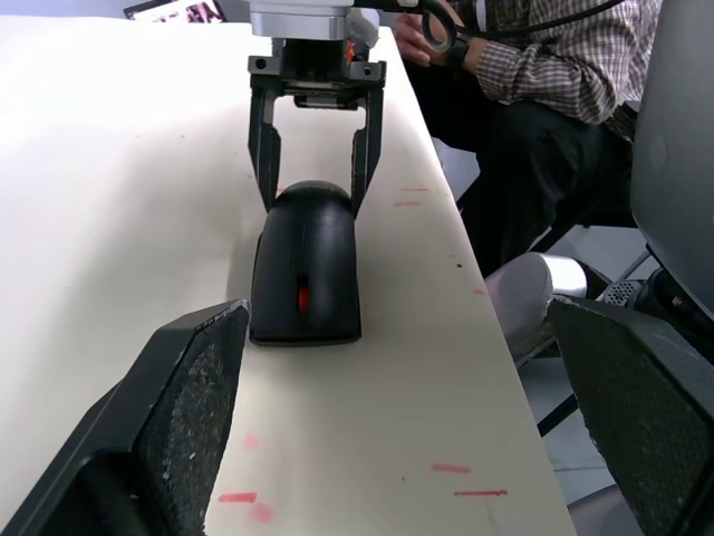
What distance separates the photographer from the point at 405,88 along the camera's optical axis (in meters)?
0.51

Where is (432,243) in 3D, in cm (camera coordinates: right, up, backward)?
(5.1, 1.6, -29.8)

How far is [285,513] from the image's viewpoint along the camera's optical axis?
0.564ft

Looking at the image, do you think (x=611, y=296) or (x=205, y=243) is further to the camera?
(x=611, y=296)

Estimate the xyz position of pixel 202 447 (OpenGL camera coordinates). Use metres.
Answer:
(-0.026, -0.030, -0.073)

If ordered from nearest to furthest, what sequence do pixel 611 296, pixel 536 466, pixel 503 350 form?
pixel 536 466 → pixel 503 350 → pixel 611 296

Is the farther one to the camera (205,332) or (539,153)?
(539,153)

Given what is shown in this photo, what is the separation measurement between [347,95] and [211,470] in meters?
0.23

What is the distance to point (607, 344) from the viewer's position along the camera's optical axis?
8.0 cm

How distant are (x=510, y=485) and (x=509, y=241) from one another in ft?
2.45

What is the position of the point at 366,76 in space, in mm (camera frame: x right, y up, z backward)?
(5, 104, -239)

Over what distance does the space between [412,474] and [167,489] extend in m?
0.14

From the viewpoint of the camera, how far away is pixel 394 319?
24.8cm

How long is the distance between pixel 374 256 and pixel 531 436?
5.53 inches

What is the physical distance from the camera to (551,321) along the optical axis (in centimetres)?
10.3

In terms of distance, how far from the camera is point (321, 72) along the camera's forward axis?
23.2 centimetres

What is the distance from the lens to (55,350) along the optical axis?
22.9cm

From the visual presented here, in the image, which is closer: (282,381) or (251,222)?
(282,381)

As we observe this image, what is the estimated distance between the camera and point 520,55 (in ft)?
2.78

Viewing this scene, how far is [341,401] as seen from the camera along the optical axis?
0.21 metres

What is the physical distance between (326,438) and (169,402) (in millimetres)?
144

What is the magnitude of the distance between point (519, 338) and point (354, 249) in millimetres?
285

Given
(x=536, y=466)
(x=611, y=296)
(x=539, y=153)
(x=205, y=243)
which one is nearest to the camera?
(x=536, y=466)
